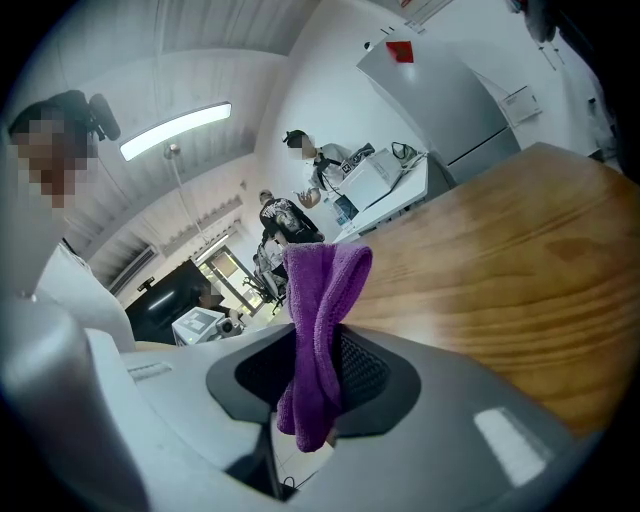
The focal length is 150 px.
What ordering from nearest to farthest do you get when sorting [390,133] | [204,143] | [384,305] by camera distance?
[384,305] → [390,133] → [204,143]

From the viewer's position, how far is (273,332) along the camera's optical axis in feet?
0.273

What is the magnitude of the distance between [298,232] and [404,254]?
1538mm

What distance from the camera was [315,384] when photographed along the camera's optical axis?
84 mm

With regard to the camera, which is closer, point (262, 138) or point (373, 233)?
point (373, 233)

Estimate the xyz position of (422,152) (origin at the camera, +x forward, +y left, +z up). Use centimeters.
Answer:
(116.7, -103.2, 99.4)

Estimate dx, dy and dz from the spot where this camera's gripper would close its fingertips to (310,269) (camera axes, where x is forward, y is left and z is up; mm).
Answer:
(1, -1, 41)

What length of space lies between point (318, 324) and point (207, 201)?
4099 mm

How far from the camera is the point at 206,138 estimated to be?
165.3cm

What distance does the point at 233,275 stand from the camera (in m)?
4.459

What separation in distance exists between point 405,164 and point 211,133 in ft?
8.727

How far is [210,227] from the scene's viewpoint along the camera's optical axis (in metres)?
3.653

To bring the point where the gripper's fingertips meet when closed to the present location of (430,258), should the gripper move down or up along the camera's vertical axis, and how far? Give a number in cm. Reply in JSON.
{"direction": "up", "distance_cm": 4.1}

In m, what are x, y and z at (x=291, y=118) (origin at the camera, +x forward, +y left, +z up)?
(1.725, 0.388, 1.912)

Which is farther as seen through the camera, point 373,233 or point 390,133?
point 390,133

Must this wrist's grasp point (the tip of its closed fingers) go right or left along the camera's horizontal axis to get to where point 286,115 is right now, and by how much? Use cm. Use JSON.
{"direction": "left", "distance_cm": 46.1}

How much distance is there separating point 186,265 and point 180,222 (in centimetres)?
189.3

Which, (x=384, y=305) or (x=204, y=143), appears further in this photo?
(x=204, y=143)

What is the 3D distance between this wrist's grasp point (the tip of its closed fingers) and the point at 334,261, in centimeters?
5.0

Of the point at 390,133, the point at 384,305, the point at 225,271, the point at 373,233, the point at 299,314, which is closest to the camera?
the point at 299,314

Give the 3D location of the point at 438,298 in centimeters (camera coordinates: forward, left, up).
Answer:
(17.7, -17.0, -6.6)

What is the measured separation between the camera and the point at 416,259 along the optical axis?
28.0cm

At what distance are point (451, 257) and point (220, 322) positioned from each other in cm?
40.2

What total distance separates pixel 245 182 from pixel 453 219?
418.9cm

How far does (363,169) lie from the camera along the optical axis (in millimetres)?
875

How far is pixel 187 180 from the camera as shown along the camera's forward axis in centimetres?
183.1

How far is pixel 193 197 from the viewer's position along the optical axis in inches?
97.48
